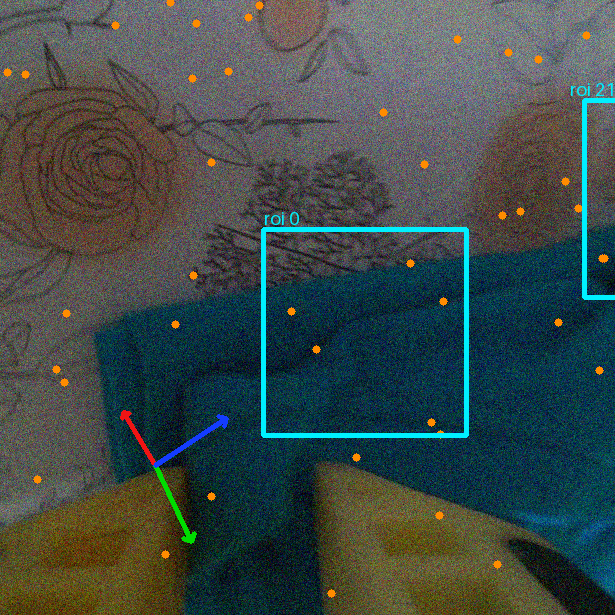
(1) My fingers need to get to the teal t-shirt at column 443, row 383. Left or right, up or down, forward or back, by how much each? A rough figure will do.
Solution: It's 42 mm right, 10 mm up and 21 mm forward.
